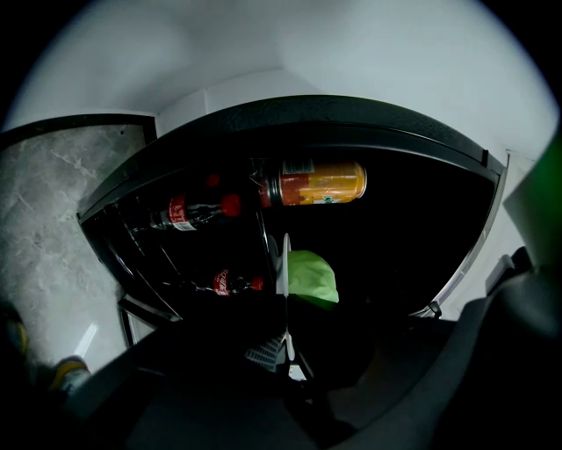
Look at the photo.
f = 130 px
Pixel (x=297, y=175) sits 4.5 in from the camera.
